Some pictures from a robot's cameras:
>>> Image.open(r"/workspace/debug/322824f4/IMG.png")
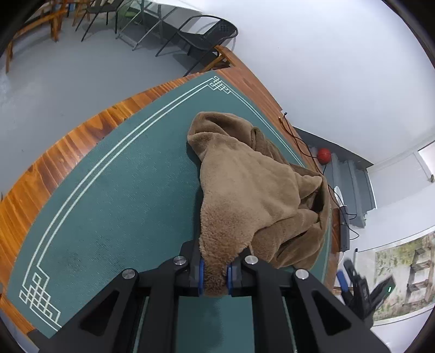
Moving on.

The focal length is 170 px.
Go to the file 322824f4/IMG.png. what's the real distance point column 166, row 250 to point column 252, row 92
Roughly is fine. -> 612 mm
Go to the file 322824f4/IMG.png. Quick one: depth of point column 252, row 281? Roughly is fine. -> 67 mm
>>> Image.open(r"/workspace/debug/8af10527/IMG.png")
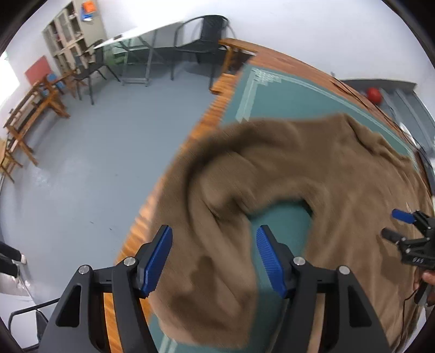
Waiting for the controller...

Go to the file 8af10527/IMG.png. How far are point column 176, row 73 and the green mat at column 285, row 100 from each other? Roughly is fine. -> 1905 mm
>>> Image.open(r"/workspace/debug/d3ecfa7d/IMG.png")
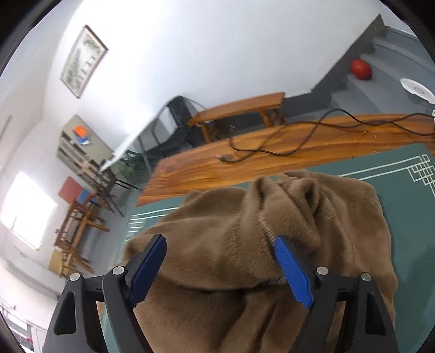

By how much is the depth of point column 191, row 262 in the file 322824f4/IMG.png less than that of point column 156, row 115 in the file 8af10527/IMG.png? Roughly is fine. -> 1300 mm
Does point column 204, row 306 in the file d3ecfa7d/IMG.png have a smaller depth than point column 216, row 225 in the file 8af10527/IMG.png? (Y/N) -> Y
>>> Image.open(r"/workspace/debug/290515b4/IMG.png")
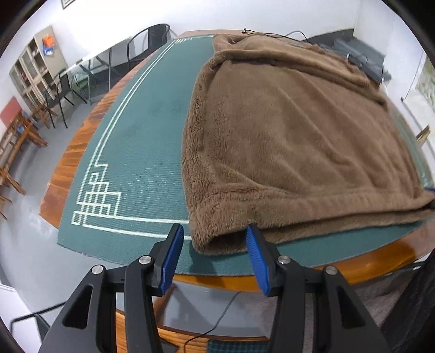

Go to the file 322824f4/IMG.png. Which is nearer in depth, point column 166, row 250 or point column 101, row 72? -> point column 166, row 250
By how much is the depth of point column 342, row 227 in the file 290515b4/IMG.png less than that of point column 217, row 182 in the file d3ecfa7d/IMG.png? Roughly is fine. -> 219 mm
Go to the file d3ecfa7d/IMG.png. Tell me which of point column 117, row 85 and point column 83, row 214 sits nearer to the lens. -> point column 117, row 85
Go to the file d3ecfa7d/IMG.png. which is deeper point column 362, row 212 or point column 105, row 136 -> point column 105, row 136
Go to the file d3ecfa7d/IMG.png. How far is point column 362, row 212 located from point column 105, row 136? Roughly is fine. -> 3238 mm
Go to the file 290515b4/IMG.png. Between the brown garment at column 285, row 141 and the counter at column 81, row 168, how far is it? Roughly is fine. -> 271 mm
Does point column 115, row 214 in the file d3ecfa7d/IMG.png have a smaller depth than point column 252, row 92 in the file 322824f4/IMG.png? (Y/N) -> N
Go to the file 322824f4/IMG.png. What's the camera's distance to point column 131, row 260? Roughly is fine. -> 192 mm
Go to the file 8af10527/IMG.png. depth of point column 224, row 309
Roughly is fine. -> 138 mm
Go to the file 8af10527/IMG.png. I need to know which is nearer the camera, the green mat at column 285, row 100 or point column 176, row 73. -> the green mat at column 285, row 100
